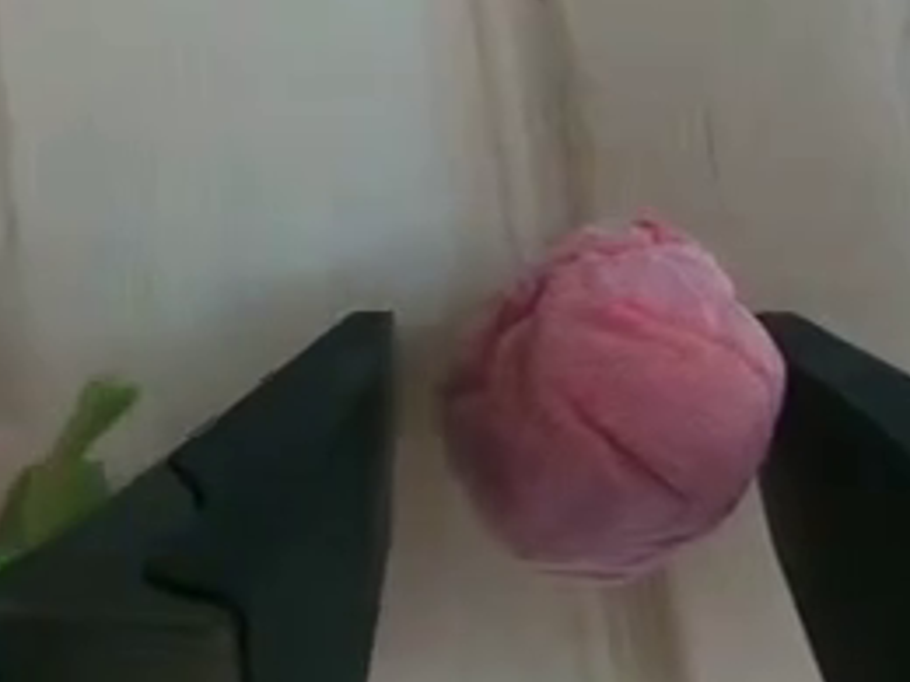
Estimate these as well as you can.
the magenta ball width estimate ... 3 cm
sensor-to-magenta ball distance ... 9 cm
